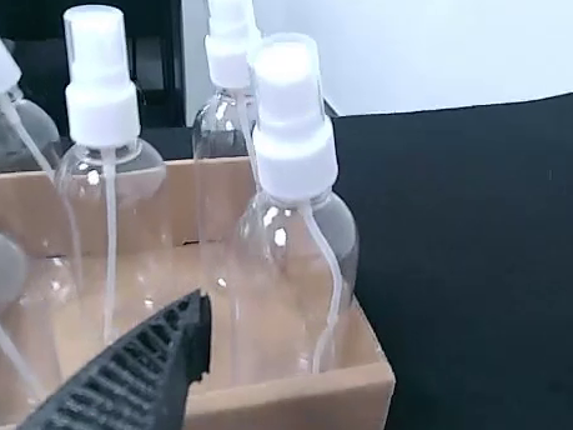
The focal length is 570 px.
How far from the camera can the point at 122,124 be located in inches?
7.53

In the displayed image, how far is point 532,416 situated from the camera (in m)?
0.241

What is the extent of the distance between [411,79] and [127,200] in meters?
0.877

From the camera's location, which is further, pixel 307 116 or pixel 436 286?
pixel 436 286

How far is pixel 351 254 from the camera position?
0.188m

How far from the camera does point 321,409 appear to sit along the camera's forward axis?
0.627ft

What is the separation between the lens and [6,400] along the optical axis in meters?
0.177

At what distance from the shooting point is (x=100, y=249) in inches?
8.41

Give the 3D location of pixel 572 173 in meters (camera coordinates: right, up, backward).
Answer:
(0.200, 0.029, -0.409)

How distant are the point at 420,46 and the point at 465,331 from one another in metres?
0.773

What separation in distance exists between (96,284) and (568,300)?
23.5 centimetres

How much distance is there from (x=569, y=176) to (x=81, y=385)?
39.2cm

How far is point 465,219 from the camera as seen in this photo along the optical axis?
13.85 inches

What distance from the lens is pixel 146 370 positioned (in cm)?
9.9

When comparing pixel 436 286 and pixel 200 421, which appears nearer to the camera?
pixel 200 421

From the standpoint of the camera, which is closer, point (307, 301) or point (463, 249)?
point (307, 301)

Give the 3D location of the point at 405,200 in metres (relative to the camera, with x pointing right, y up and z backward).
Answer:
(0.075, 0.009, -0.363)

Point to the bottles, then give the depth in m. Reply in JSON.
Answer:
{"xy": [290, 228], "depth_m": 0.175}

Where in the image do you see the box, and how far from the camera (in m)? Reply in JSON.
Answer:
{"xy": [280, 414], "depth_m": 0.187}
